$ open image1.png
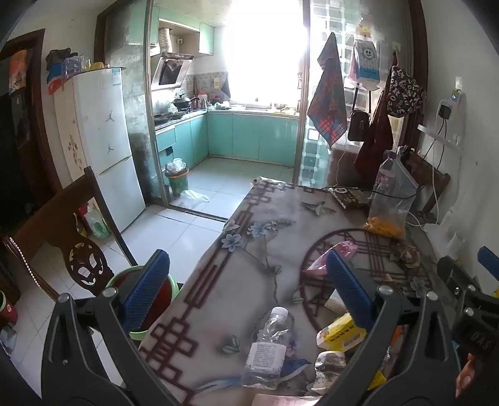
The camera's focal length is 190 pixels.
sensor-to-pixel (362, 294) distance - 2.8 inches
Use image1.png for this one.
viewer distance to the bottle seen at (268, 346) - 9.2 inches
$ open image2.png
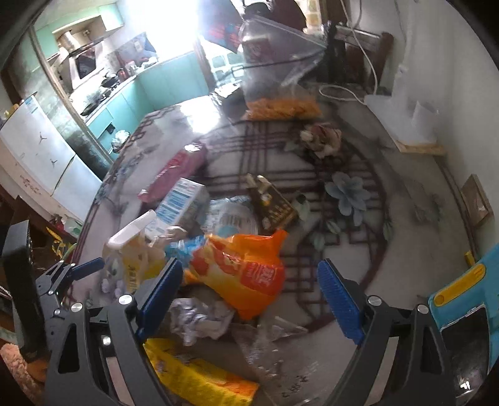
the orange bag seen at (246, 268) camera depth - 7.4 inches
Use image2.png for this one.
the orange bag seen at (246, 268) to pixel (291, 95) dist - 14.0 inches
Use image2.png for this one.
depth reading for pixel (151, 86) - 80.2 inches
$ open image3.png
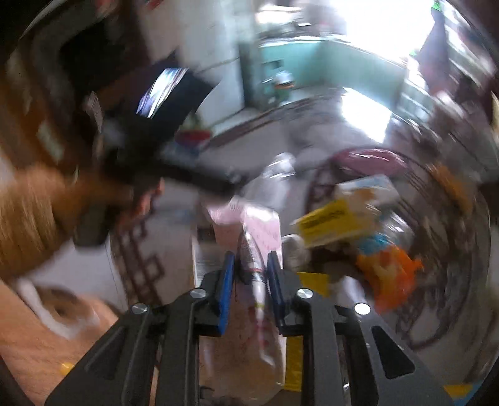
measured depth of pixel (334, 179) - 12.7 inches
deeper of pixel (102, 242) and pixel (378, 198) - pixel (378, 198)
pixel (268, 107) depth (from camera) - 74.2 inches
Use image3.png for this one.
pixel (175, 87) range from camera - 4.4 inches
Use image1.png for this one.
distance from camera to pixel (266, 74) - 100.5 inches
